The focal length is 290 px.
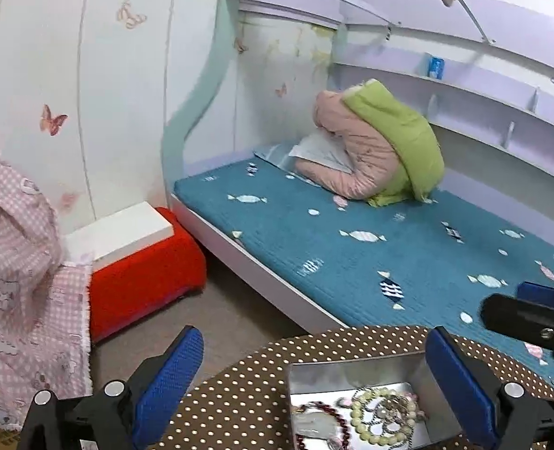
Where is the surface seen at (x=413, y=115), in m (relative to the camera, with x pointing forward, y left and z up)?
(1.204, -0.636, 0.543)

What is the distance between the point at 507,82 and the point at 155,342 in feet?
6.84

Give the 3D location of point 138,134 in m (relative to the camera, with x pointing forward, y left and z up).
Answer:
(1.138, 0.625, 0.407)

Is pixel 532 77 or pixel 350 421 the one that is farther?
pixel 532 77

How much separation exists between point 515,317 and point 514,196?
1.59 metres

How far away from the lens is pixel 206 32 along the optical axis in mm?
1104

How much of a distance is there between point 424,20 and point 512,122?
2.517 feet

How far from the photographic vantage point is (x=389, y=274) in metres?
0.85

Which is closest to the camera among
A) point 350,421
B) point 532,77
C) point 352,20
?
point 350,421

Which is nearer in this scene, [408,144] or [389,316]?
[389,316]

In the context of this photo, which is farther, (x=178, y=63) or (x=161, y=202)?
(x=161, y=202)

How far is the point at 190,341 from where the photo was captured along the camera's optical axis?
103mm

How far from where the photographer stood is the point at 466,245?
100.5 centimetres

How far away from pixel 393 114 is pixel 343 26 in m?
0.91

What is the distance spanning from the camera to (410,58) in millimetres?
1344

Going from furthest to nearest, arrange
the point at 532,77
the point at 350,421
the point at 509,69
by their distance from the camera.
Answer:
the point at 509,69 → the point at 532,77 → the point at 350,421

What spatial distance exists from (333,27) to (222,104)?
3.049 feet

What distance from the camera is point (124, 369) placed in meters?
0.93

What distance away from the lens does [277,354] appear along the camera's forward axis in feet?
1.00

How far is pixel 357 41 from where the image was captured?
5.108 ft

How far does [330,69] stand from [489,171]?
3.912ft

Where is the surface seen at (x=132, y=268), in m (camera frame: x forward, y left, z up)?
(0.991, 0.555, -0.152)

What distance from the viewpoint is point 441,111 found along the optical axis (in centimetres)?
131.3
